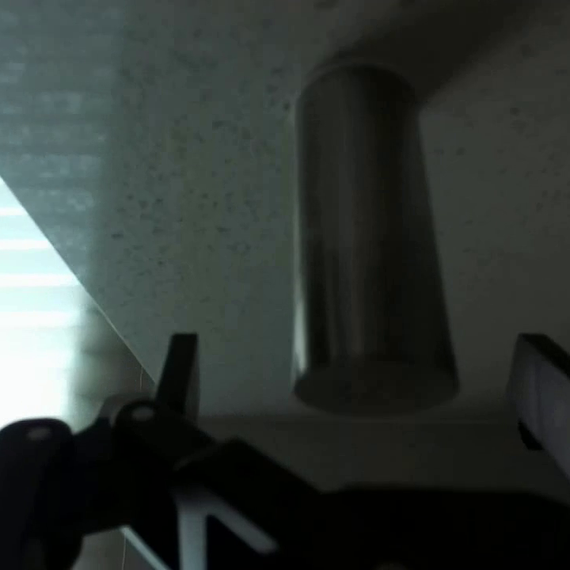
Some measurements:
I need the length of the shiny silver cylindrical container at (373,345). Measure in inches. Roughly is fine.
3 in
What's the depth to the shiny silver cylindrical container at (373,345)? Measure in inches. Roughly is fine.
4 in
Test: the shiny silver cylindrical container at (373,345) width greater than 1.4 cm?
yes
